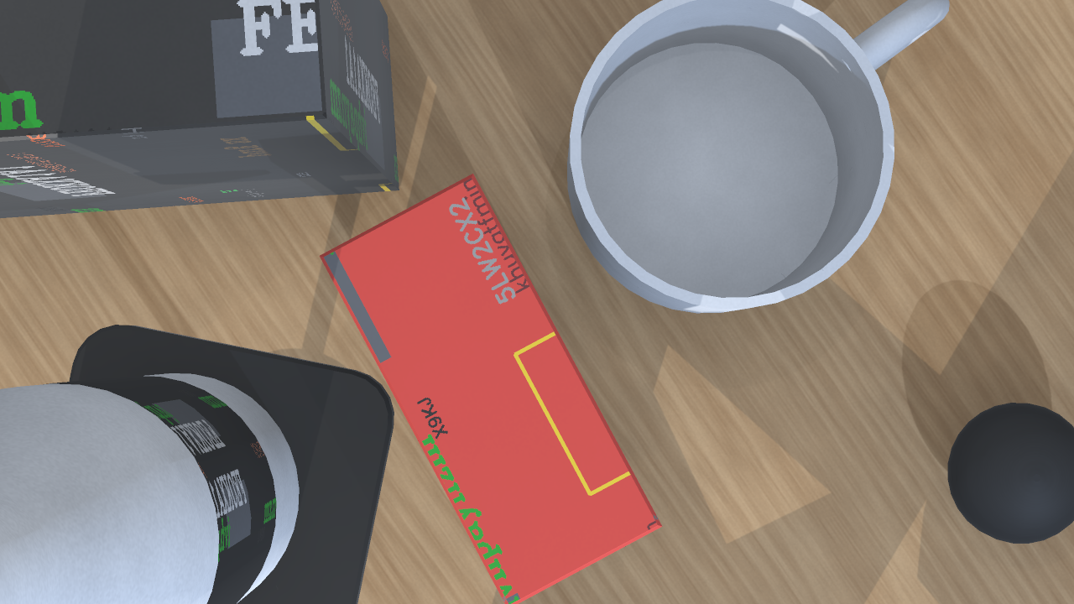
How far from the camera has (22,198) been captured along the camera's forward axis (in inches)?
21.62

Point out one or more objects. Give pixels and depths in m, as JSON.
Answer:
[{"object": "ball", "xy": [1014, 472], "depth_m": 0.567}, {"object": "mug", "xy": [735, 148], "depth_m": 0.608}]

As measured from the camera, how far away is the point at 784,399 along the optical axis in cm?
61.0

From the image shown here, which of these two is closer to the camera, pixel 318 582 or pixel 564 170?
pixel 318 582

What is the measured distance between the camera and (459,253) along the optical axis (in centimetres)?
42.8

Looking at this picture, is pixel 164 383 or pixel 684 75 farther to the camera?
pixel 684 75

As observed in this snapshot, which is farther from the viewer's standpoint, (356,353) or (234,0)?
(356,353)

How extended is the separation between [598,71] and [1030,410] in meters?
0.17

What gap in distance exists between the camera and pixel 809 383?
610 millimetres

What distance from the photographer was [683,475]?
2.001 feet

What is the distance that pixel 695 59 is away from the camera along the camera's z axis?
60.8 cm

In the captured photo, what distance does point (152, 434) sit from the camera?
0.34 m

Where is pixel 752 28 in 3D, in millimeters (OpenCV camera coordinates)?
(64, -81, 573)

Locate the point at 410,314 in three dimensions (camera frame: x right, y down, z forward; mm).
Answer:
(-28, 3, 427)

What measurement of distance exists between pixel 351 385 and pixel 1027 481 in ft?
0.70

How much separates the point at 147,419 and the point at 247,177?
19.0cm

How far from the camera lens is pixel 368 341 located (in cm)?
42.7

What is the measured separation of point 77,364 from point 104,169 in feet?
0.16
